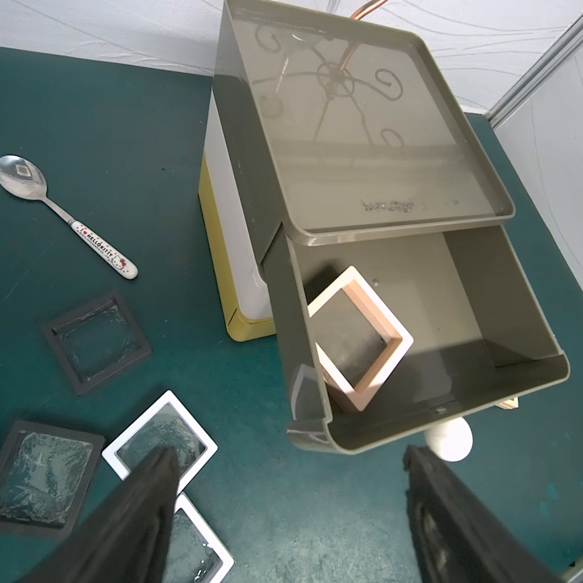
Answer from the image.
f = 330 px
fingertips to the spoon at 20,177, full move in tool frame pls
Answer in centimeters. Using the gripper's own axes, the move from the fingertips to the spoon at 20,177 is 27.7 centimeters to the left, 2.8 centimeters up and 28.0 centimeters forward.
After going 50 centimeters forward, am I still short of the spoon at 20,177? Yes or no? no
